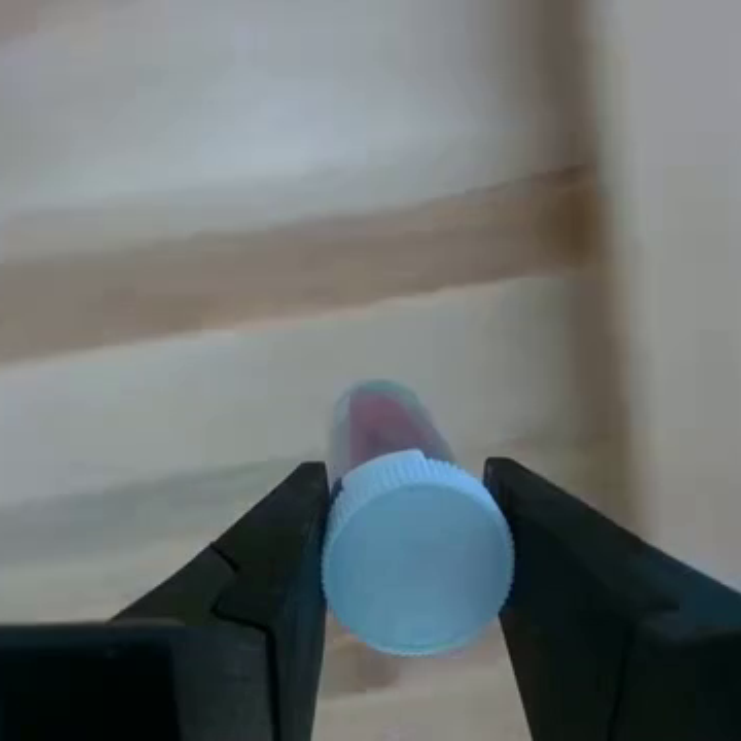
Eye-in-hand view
the white cap at 418,538 grip opening: 2.5 centimeters
